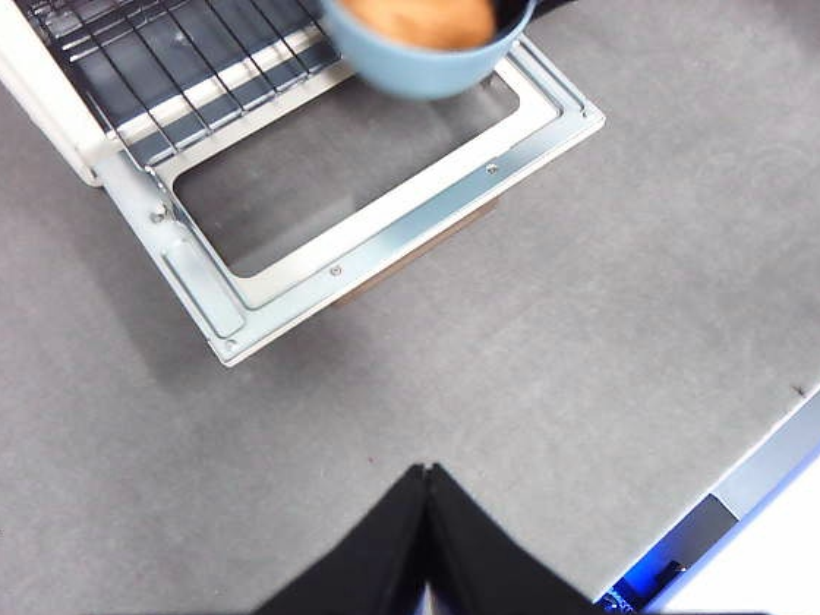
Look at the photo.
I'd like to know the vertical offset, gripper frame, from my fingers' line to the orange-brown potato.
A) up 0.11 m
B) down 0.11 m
A)
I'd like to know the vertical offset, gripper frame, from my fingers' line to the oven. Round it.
Up 0.02 m
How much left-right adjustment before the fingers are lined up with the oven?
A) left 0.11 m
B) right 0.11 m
A)
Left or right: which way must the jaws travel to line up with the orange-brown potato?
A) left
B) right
B)
